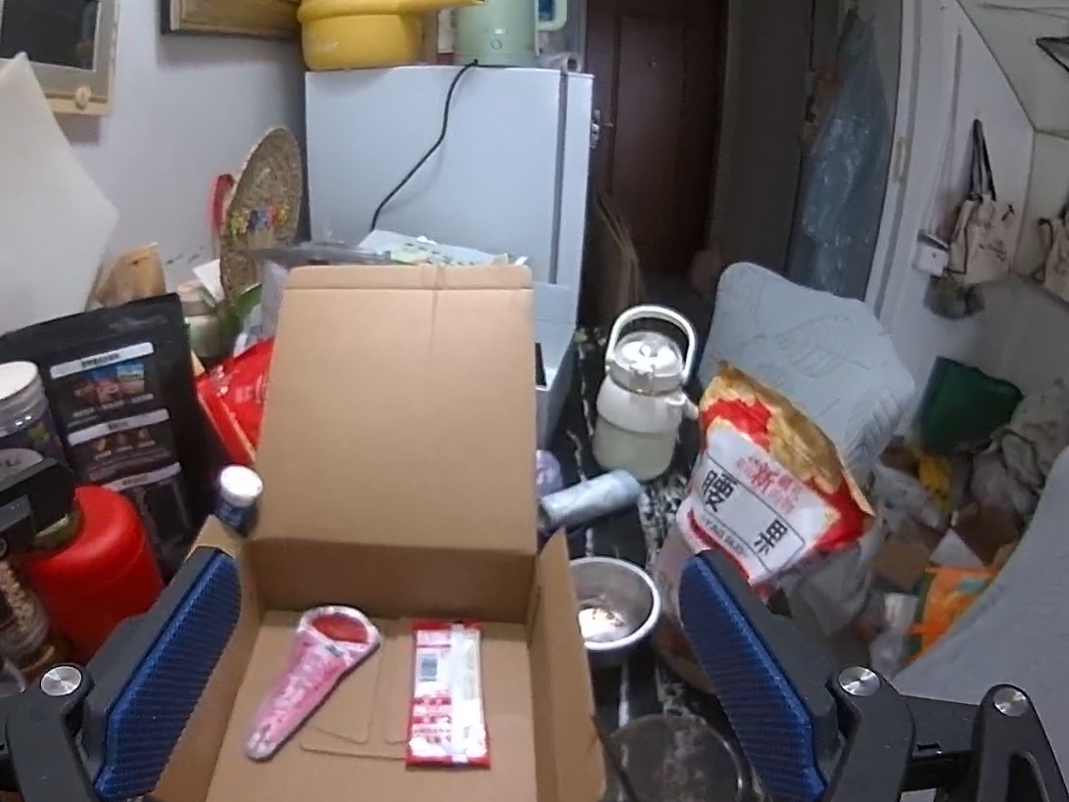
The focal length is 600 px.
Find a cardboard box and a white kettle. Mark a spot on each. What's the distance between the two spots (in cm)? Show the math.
Cardboard box: pixel (394, 458), depth ≈ 47.9 cm
White kettle: pixel (644, 405), depth ≈ 62.7 cm
Difference in the image plane ≈ 25.3 cm
Depth difference = 62.7 − 47.9 = 14.8 cm
Total distance = √(difference in the image plane² + depth difference²) = √(25.3² + 14.8²) = 29.3 cm
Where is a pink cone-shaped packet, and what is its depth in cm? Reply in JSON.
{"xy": [334, 639], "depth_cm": 45.7}
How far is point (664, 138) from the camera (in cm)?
348.7
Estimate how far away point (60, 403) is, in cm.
39.3
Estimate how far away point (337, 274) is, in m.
0.545
